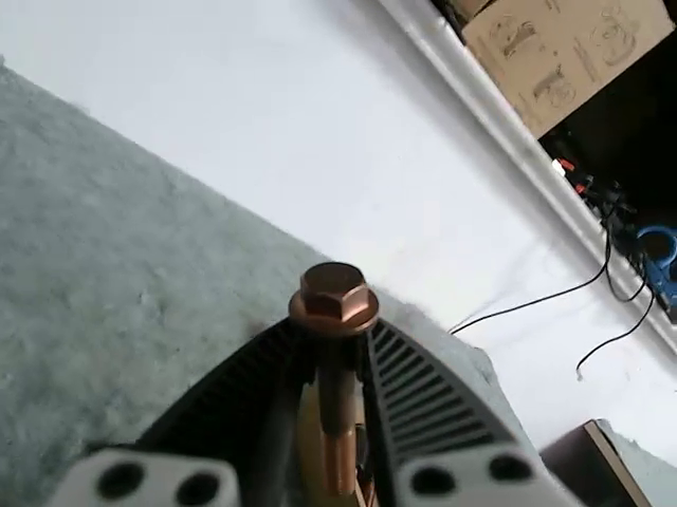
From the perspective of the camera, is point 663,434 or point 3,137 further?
point 663,434

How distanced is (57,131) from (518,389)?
898 mm

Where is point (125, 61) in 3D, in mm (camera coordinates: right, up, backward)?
(-170, 155, -383)

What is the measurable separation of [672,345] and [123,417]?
3.270ft

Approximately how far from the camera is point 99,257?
30.3 cm

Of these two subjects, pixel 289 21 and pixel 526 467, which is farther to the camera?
pixel 289 21

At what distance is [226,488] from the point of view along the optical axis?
7.1cm

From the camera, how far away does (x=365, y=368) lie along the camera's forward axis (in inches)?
4.32

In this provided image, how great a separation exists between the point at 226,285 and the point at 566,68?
0.378 m

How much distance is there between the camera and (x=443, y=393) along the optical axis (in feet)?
0.320

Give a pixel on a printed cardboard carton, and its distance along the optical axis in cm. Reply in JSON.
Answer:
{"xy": [566, 47], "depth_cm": 44.6}

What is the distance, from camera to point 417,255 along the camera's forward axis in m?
0.621

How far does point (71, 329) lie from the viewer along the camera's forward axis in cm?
25.2

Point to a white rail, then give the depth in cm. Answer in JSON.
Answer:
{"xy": [482, 99], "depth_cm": 46.3}

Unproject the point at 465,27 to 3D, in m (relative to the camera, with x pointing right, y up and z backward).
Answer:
(0.113, 0.201, -0.423)

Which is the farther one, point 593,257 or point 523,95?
point 593,257

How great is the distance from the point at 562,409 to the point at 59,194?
1093mm

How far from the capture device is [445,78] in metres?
0.445

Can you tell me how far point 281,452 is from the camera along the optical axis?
0.302ft
